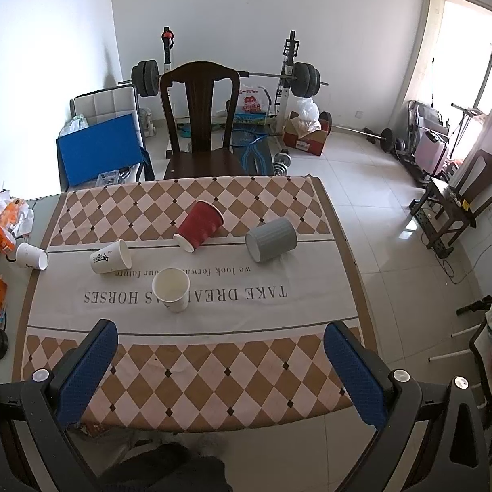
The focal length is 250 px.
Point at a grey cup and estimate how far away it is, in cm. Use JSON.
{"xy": [271, 240], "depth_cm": 54.1}
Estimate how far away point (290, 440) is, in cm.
85.3
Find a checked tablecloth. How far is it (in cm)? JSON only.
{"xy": [206, 376], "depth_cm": 44.7}
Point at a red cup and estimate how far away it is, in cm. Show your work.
Position in the image: (198, 226)
Opposite edges: (187, 215), (208, 238)
Apparent size = √((208 − 187)² + (238 − 215)²) = 31 px
Physical size ≈ 7.4 cm
Distance from the camera = focal length × physical size / apparent size = 250 × 7.4 / 31 = 59.7 cm
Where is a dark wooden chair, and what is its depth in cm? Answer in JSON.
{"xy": [200, 118], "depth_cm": 121.0}
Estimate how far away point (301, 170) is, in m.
1.902
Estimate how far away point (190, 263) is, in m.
0.588
